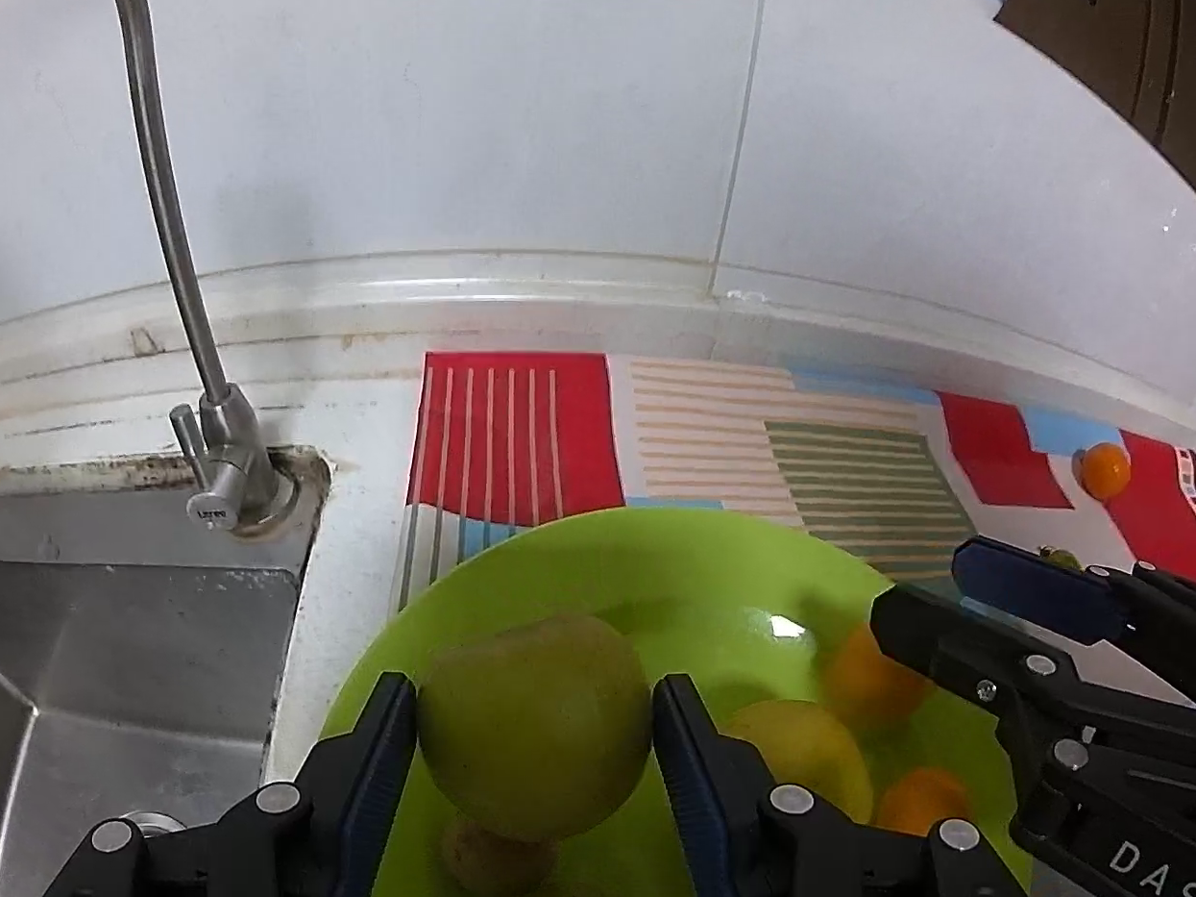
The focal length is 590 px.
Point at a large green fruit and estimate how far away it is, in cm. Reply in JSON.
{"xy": [532, 718], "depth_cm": 9.6}
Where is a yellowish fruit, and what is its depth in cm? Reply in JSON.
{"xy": [805, 745], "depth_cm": 12.0}
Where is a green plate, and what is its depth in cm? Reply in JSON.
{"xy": [730, 602], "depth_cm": 19.4}
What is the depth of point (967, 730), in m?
0.153
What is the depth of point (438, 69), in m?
0.192
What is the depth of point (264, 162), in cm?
21.5
